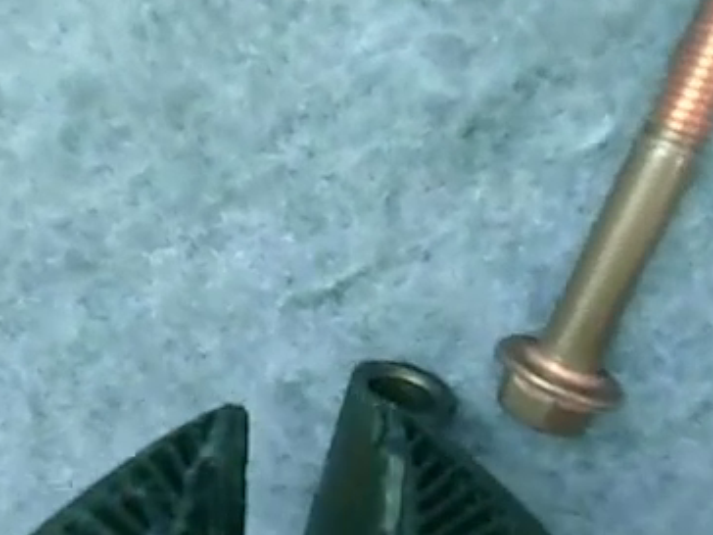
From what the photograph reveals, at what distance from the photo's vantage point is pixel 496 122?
132 mm

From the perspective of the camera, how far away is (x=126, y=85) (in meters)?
0.136

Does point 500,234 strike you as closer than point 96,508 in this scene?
No

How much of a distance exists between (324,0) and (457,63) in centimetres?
2.1

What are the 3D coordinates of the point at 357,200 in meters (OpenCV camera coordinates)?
(0.000, -0.010, 0.139)

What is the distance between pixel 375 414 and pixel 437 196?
0.035 meters

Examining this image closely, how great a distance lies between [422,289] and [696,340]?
0.141 ft

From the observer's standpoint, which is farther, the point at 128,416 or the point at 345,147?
the point at 128,416

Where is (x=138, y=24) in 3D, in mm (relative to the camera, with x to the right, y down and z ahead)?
(-33, -37, 133)

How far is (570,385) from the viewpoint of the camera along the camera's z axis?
0.132 meters

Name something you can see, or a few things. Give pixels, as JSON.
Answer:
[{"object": "dark sleeve", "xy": [357, 475]}]

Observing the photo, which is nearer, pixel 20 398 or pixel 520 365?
pixel 520 365

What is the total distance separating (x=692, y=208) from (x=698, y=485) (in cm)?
4.9

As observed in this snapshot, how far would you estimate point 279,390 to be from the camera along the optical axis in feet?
0.502

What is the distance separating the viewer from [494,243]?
0.455ft

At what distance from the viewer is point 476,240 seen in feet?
0.455

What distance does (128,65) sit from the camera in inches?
5.32

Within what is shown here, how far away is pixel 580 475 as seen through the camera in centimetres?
15.2
